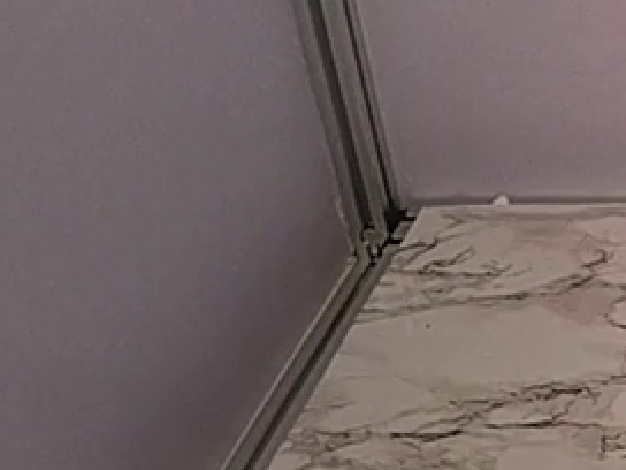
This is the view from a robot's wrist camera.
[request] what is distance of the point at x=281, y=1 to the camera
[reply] 477 mm
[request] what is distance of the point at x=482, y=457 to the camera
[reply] 299 mm
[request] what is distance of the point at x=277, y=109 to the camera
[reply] 469 mm
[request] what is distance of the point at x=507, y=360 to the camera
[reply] 348 mm
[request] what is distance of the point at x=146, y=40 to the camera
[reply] 359 mm
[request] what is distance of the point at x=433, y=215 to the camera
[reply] 493 mm
